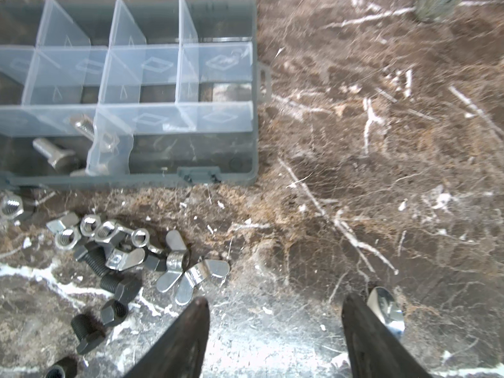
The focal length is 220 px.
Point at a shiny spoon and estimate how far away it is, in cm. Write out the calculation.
Location: (385, 309)
Endpoints: (371, 290), (404, 329)
Apparent span = √((404 − 371)² + (329 − 290)²) = 51 px
Real span ≈ 4.7 cm
Distance = focal length × real span ÷ apparent span = 220 × 4.7 ÷ 51 = 20.3 cm
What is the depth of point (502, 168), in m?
0.26
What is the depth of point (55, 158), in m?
0.23
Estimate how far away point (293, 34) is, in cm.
29.7
